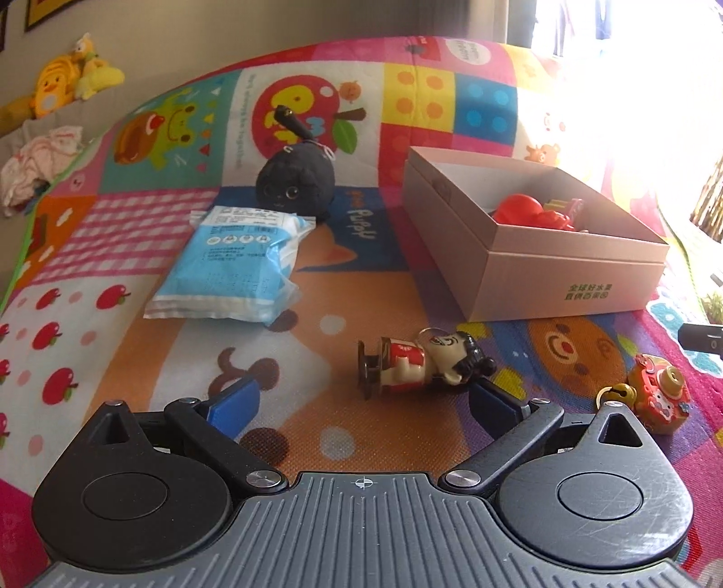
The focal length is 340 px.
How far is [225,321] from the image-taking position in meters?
0.200

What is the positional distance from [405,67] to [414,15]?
0.750 meters

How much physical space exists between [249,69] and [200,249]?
1.181 feet

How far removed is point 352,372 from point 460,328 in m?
0.076

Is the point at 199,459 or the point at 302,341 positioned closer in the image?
the point at 199,459

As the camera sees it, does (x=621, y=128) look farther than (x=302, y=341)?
Yes

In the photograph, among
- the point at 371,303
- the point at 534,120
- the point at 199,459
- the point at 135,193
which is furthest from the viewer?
the point at 534,120

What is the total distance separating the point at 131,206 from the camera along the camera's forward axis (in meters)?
0.352

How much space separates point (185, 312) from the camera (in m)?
0.170

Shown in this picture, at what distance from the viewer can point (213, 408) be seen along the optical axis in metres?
0.098

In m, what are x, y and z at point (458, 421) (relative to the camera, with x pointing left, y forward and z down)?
(-0.047, 0.154, 0.060)

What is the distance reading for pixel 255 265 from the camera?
18.3 centimetres

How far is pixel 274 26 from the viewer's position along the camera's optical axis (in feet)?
2.907

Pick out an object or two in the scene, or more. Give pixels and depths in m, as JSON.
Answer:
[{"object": "red toy", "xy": [533, 215], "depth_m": 0.264}, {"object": "pink box", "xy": [565, 281], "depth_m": 0.197}, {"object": "blue-and-white packet", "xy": [235, 267], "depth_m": 0.180}, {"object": "black plush", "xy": [296, 186], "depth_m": 0.272}, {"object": "gold bell", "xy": [622, 393], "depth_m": 0.149}]

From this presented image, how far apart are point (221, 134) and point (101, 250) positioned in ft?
0.703

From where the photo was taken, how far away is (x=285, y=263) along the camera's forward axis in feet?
0.706

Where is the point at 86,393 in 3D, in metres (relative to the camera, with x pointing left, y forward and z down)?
(0.161, 0.142, 0.055)

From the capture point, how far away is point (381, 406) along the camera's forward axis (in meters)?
0.160
